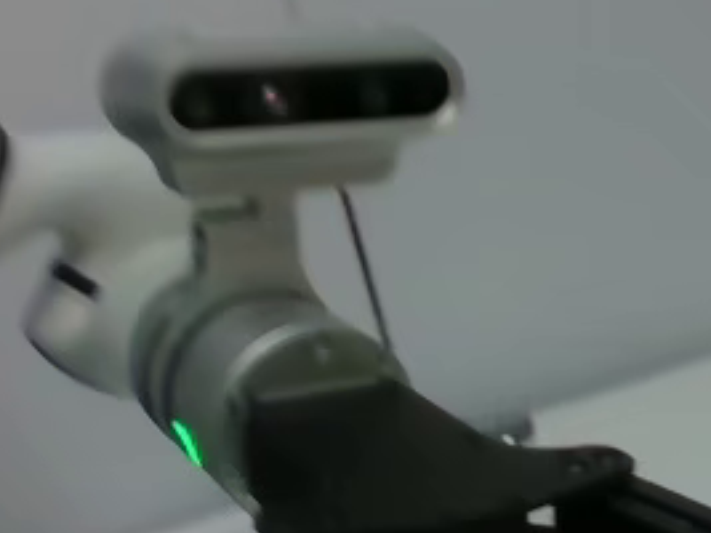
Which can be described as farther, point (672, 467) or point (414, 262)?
point (414, 262)

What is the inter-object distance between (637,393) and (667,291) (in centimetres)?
6.7

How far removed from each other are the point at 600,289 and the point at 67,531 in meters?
0.313

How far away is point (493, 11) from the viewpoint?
0.855 meters

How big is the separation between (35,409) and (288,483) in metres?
0.482

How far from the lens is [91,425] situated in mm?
854

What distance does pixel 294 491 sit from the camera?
0.389 m

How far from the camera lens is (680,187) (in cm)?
87.8

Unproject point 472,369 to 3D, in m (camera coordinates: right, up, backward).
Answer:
(0.065, -0.057, -0.890)

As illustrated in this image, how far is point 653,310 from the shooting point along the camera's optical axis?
2.919 ft

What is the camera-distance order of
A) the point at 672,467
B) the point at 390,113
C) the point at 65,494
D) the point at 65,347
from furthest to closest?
the point at 65,494
the point at 672,467
the point at 65,347
the point at 390,113

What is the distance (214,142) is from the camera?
0.416 metres

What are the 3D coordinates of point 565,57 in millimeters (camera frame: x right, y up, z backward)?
(113, 112, -862)

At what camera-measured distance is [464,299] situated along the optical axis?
883mm

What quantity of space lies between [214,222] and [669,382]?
1.479 ft

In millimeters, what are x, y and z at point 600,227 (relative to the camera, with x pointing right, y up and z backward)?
(135, 21, -879)

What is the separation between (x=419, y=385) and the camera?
89.0cm

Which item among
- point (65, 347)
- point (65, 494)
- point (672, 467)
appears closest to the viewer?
point (65, 347)

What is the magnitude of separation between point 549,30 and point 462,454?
50.2 cm

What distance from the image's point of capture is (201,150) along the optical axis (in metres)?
0.416

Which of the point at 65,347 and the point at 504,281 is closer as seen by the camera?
the point at 65,347

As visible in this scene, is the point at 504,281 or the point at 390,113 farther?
the point at 504,281

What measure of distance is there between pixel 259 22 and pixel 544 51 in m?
0.151
